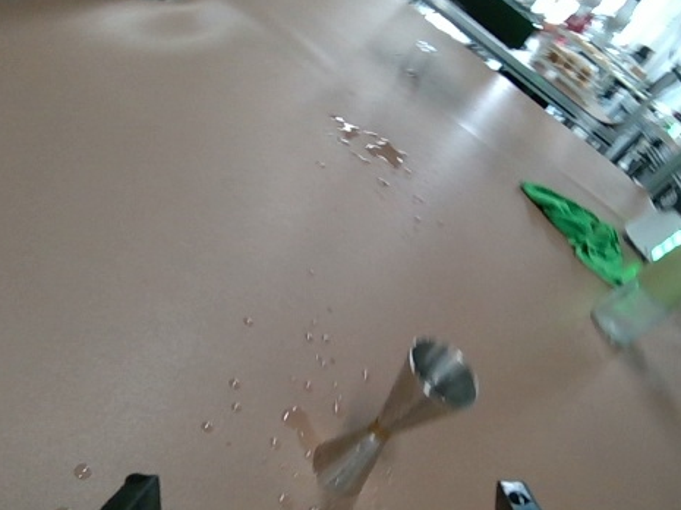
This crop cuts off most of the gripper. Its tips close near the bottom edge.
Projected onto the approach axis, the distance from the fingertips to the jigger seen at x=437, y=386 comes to 157 mm.
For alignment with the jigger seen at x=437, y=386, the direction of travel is right.
